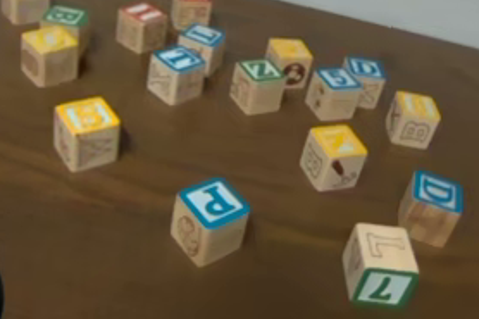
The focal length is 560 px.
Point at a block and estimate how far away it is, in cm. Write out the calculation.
Pixel: (209, 206)
Edges: (174, 238), (245, 202)
Size in pixels = sqrt((245 - 174)^2 + (238 - 202)^2) = 80 px
Actual size: about 4.4 cm
Depth = focal length * actual size / size in pixels = 560 * 4.4 / 80 = 30.8 cm
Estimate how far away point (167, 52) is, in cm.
41.7
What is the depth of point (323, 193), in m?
0.37
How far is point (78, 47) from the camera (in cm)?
40.3
